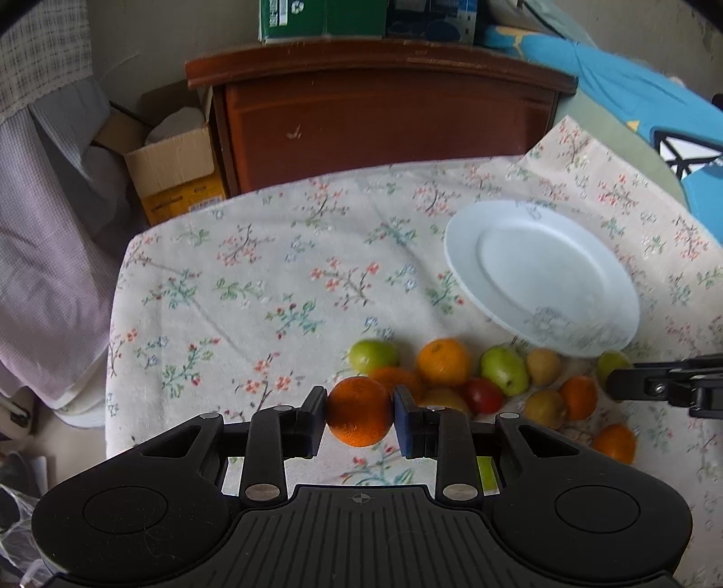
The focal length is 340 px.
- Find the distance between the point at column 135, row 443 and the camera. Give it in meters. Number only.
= 0.164
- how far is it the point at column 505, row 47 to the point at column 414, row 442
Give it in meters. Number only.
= 0.630
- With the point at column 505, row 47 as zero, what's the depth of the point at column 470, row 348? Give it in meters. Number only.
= -0.183
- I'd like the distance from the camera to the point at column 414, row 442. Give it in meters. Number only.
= 0.103
